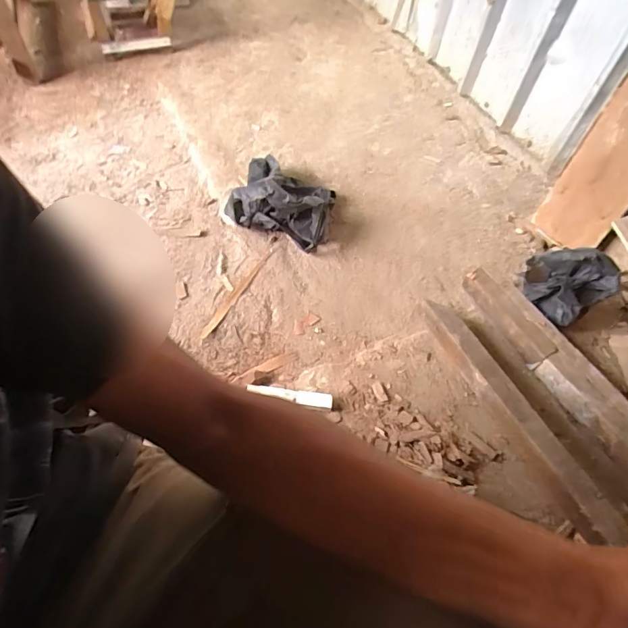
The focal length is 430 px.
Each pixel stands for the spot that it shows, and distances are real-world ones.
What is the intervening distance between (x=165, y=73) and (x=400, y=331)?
1448 mm

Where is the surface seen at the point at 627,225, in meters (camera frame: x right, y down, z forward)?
(0.763, -0.216, 1.039)

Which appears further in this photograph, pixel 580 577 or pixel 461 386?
pixel 461 386

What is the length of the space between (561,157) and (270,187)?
3.078 feet

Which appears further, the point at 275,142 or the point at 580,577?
the point at 275,142

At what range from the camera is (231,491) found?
12.54 inches

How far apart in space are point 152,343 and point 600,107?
1.37m

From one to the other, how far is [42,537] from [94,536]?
0.04 meters

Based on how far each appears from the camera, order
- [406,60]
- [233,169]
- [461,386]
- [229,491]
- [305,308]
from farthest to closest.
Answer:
[406,60], [233,169], [305,308], [461,386], [229,491]

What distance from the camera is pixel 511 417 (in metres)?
0.80

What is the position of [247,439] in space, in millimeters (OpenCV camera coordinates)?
(-46, 87, 298)

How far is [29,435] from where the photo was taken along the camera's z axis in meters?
0.35

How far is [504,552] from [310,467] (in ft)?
0.41

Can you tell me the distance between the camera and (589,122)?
1.20m

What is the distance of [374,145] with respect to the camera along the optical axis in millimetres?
1423

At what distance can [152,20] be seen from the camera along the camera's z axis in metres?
1.65

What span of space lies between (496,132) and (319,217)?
88.1 cm

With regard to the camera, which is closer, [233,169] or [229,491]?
[229,491]

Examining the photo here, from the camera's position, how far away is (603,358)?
0.95m

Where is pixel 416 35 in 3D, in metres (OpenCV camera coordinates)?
(0.451, -1.228, 1.884)

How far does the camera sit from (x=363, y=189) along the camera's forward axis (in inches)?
50.46

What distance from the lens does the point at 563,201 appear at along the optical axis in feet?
3.73

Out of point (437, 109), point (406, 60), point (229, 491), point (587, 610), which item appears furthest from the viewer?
point (406, 60)
